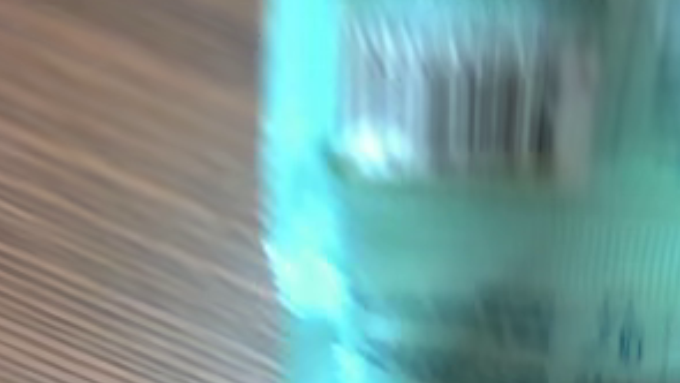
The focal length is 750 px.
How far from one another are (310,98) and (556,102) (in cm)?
3.5

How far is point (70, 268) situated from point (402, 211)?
0.210 ft

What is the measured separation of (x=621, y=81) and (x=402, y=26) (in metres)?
0.029

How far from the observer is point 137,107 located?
121 millimetres

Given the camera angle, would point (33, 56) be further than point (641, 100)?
Yes

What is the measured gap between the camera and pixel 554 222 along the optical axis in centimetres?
10.5

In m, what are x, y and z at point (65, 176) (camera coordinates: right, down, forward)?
(-0.046, -0.002, 0.130)

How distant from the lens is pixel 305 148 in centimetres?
11.3

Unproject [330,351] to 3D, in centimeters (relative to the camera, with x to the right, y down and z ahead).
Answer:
(-0.1, 2.7, 12.7)

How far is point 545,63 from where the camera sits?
0.098 metres

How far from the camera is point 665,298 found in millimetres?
104

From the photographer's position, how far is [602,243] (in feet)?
0.342

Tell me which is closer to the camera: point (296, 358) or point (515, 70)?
point (515, 70)

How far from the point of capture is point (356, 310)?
12.1cm

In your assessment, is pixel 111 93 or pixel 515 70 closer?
pixel 515 70

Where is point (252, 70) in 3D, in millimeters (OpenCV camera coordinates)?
(-12, -17, 113)

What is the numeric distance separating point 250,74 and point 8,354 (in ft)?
0.267

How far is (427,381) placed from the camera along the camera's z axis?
0.123 metres

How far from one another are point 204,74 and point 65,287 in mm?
52

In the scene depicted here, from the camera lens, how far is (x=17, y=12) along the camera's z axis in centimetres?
12.0

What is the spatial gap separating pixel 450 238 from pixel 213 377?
56mm
